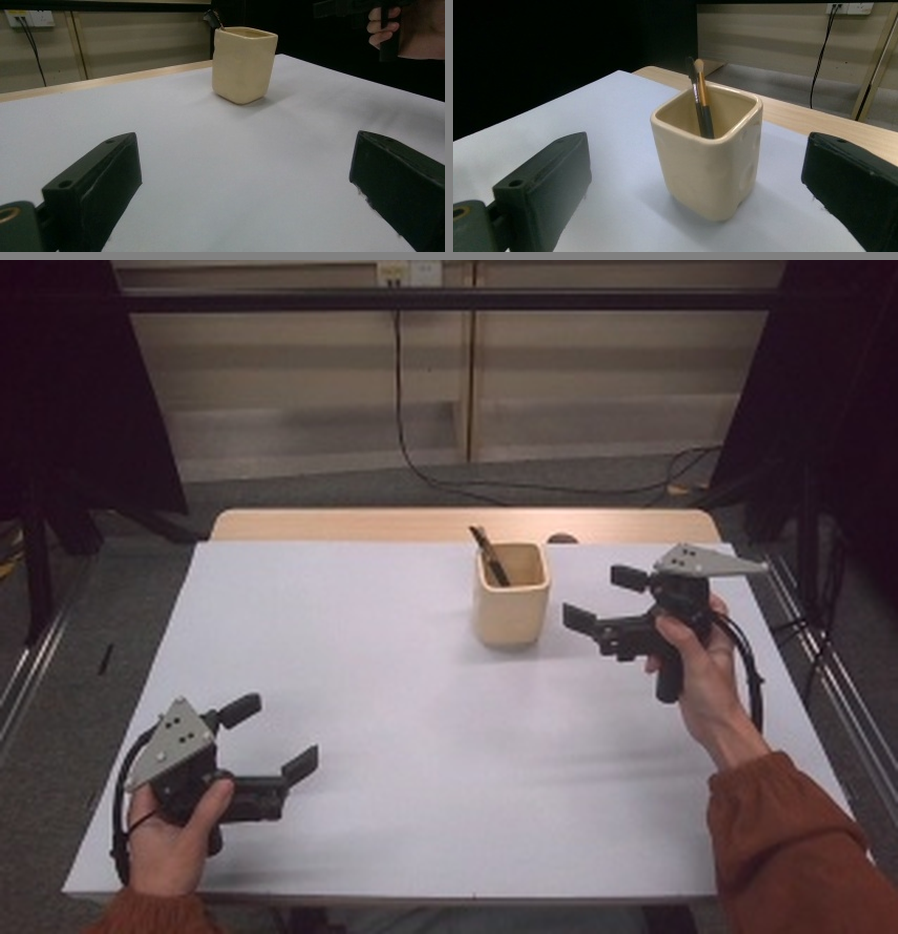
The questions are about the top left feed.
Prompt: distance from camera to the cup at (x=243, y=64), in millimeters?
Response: about 341 millimeters

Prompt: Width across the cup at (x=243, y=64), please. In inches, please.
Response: about 3.8 inches

